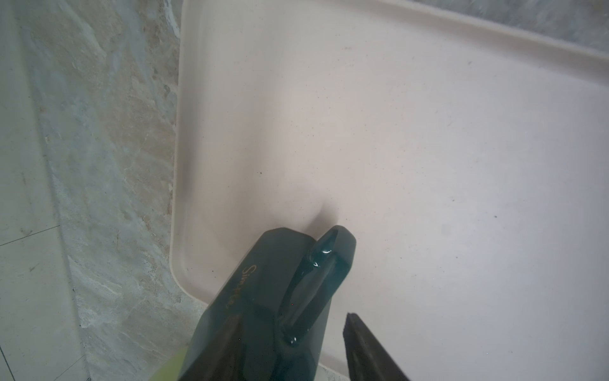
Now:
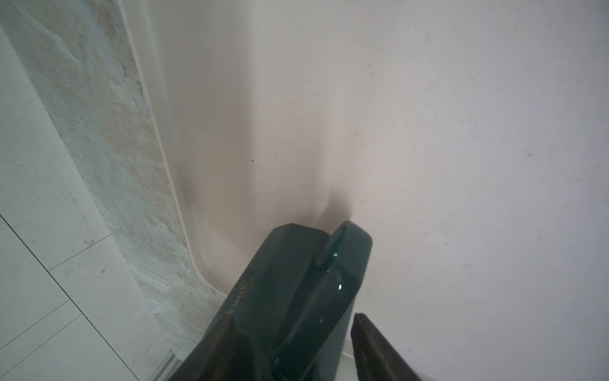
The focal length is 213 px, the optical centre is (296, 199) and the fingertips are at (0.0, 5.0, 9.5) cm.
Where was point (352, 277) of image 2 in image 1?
[345, 263]
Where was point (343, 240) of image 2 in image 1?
[336, 236]
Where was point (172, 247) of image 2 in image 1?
[142, 246]
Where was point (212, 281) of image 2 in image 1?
[186, 285]
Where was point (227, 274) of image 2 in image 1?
[202, 278]
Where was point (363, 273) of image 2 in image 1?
[351, 263]
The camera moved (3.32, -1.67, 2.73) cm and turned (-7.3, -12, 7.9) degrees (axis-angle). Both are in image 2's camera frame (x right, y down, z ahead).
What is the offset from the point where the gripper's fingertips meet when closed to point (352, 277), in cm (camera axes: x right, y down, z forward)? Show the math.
In image 1: (345, 263)
Lens distortion: small
Corrected for the turn = (345, 263) rotated by (7.3, 12, -7.9) degrees = (400, 227)
Shift in y = 227 - 277 = -50 px
Pixels from centre = 227 - 199 = 28 px
Depth = (focal length * move down - pixels from centre * move ahead) / shift = (213 * (-1.67) - 28 * 2.73) / (-50) = (-355.71 - 76.44) / (-50) = -432.15 / (-50) = 8.6 cm
Right of the camera: about 2.3 cm
Down from the camera: about 3.0 cm
Offset = (right, down, depth) - fingertips = (2.3, 3.0, 8.6) - (0.0, 5.0, 9.5) = (2.3, -2.0, -0.9) cm
If I closed now, would that point be between the fingertips? no
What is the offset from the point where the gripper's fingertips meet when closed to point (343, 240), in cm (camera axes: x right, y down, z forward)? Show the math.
In image 1: (336, 236)
Lens distortion: small
Corrected for the turn = (336, 236) rotated by (7.3, 12, -7.9) degrees = (387, 201)
Shift in x = 387 - 343 = 44 px
Pixels from centre = 387 - 296 = 91 px
Depth = (focal length * move right - pixels from centre * move ahead) / shift = (213 * 3.32 - 91 * 2.73) / 44 = (707.16 - 248.43) / 44 = 458.73 / 44 = 10.4 cm
Right of the camera = (x - centre x) * depth / focal length = (343 - 296) * 10.4 / 213 = 2.3 cm
Down from the camera = (y - centre y) * depth / focal length = (240 - 199) * 10.4 / 213 = 2.0 cm
Offset = (right, down, depth) - fingertips = (2.3, 2.0, 10.4) - (0.0, 5.0, 9.5) = (2.3, -3.0, 0.9) cm
If I closed now, would that point be between the fingertips? no
